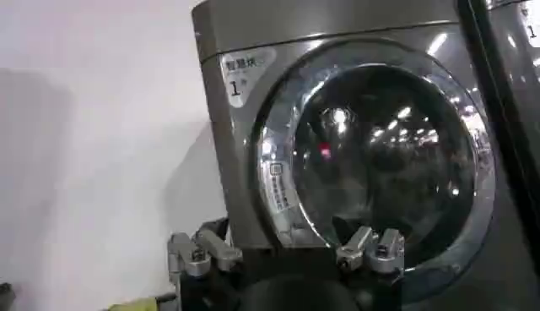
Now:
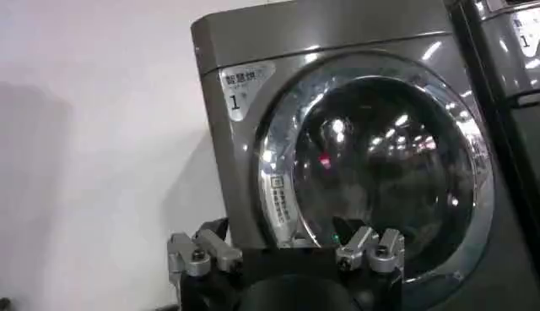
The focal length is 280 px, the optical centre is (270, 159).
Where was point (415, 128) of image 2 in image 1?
[418, 121]
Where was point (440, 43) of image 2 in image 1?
[445, 32]
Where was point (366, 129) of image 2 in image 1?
[368, 120]
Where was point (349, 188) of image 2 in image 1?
[350, 179]
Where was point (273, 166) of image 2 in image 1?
[273, 154]
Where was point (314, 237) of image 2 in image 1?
[313, 225]
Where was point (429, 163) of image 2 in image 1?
[431, 156]
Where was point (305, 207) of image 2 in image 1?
[304, 197]
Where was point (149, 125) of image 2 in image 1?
[149, 114]
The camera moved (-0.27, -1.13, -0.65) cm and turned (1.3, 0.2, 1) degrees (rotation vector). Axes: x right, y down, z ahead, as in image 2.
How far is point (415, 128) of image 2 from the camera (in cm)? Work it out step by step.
Same point in image 1: (418, 121)
Lens distortion: small
Without the rotation = (418, 121) rotated by (-1.3, -0.2, -1) degrees = (416, 125)
Parallax in y = 125 - 128 = -3 px, too small to triangulate
Depth by eye: about 67.1 cm
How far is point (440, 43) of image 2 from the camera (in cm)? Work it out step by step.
Same point in image 1: (445, 32)
Lens distortion: small
Without the rotation = (445, 32) rotated by (-1.3, -0.2, -1) degrees = (440, 37)
Parallax in y = 37 - 43 = -6 px, too small to triangulate
Depth by eye: about 70.1 cm
